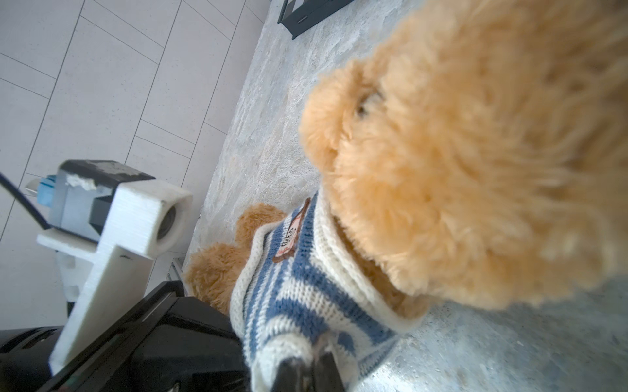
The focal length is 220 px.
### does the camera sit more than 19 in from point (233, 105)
Yep

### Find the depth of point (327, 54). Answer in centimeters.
I'd say 32.9 cm.

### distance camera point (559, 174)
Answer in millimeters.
That's 52 mm.

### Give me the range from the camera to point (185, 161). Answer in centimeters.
Around 57.4 cm.

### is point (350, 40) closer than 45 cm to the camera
Yep

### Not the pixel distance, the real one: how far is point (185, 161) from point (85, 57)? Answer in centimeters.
Somewhere around 24.9 cm.

